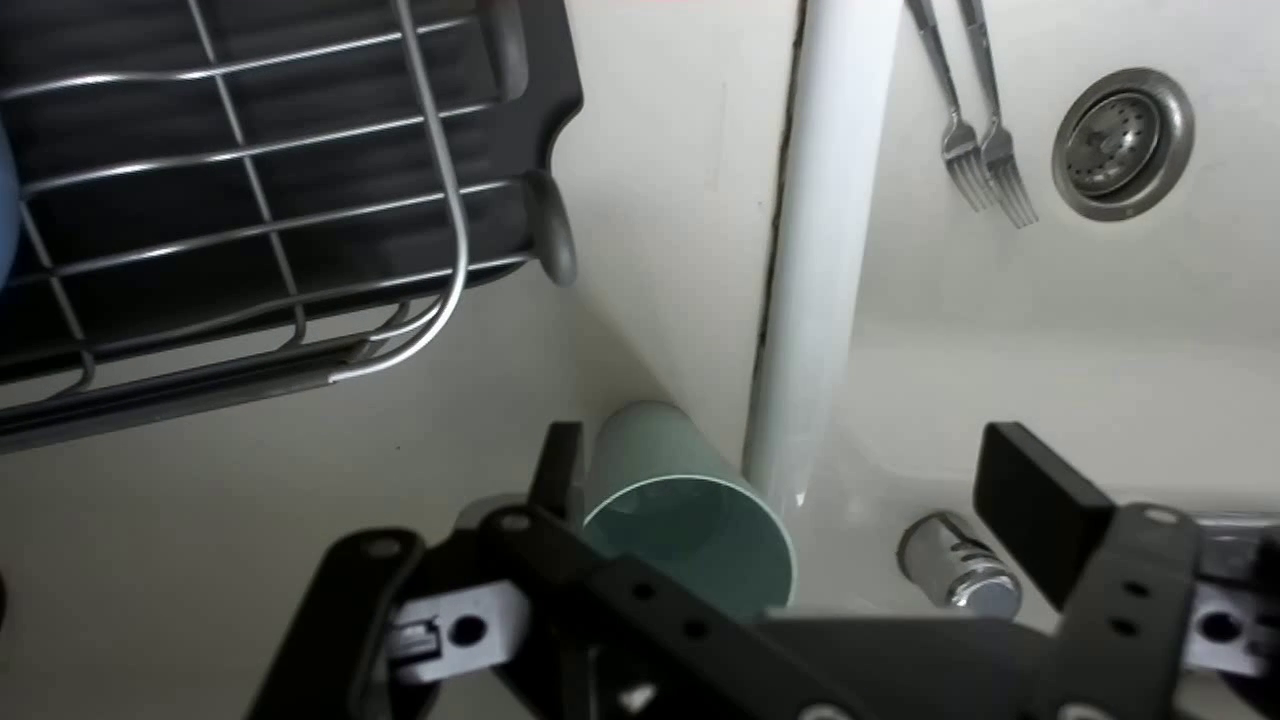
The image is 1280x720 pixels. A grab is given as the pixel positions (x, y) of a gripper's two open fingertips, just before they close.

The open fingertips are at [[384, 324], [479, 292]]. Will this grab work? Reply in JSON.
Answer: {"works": false, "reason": "misses"}

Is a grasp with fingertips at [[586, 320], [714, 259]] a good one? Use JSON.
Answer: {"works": false, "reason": "misses"}

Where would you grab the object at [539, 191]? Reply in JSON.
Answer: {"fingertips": [[503, 235], [603, 210]]}

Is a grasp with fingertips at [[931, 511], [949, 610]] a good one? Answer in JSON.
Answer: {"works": true}

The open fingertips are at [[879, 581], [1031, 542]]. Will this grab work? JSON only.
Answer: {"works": true}

